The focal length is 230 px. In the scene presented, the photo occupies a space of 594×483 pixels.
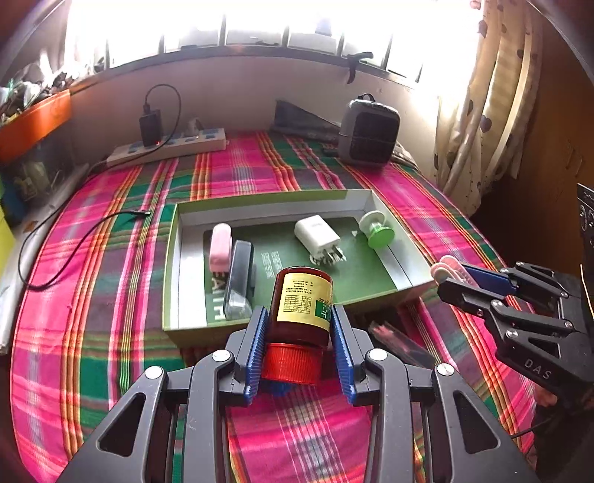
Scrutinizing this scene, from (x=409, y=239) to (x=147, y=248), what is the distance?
289 millimetres

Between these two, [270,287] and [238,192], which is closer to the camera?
[270,287]

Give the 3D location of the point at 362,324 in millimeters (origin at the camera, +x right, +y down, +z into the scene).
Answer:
(57, 62, 187)

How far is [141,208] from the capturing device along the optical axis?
10.18 inches

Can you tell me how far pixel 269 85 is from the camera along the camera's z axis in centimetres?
41.8

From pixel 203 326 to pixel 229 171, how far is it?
27.0 centimetres

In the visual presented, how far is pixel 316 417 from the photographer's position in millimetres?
135

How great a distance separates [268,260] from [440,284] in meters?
0.16

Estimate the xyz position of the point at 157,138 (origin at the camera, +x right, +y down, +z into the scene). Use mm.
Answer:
(-275, -226, 353)

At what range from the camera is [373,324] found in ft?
0.60

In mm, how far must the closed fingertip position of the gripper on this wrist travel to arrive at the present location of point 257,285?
83

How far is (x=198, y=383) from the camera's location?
0.06 m

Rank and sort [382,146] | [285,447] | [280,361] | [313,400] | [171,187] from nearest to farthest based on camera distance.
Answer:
[280,361], [285,447], [313,400], [171,187], [382,146]

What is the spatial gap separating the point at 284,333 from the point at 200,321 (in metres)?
0.11

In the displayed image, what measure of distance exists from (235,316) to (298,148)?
0.39m

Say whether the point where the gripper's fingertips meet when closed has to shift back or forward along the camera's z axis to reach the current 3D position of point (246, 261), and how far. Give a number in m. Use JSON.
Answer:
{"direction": "forward", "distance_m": 0.058}

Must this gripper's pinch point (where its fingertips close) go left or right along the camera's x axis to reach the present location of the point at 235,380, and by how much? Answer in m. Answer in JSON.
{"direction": "left", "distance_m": 0.021}

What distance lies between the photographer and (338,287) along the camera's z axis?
0.708 feet

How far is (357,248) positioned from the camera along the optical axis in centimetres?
25.6

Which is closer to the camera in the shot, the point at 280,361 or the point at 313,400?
the point at 280,361

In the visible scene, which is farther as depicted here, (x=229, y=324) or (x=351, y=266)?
(x=351, y=266)

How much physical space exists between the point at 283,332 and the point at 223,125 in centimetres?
51.7

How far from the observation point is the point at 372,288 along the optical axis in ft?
0.72

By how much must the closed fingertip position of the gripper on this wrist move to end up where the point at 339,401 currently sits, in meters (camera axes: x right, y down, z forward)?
(0.033, 0.078, 0.014)

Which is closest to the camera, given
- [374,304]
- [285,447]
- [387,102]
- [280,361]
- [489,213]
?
[280,361]

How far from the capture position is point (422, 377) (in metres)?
0.07

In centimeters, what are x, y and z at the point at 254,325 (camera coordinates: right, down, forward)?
(-1.9, 3.3, 9.9)
